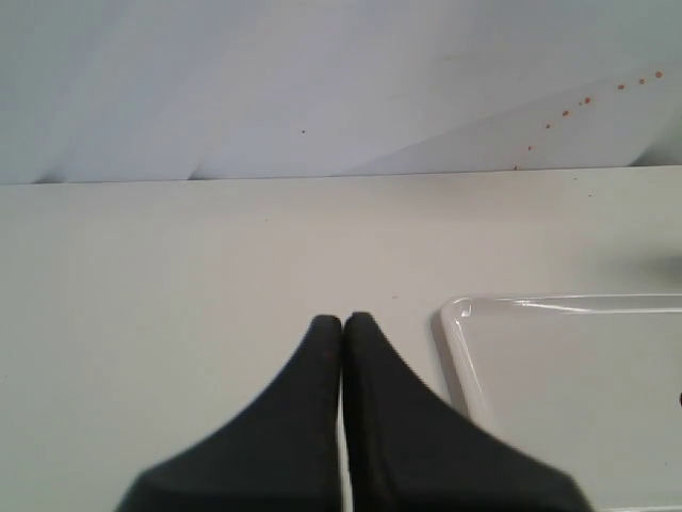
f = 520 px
Operator: Say how far point <510, 27> is from the white tray seen at <501, 353>.
A. 2 in
B. 7 in
C. 14 in
D. 4 in
Robot: C.
Operator: Depth comparison between point <425, 44> and the white tray seen at <501, 353>: which is farther?
A. the white tray seen at <501, 353>
B. point <425, 44>
Robot: B.
Operator: i need the depth for point <229, 121>
A. 54 in
B. 25 in
Robot: B.
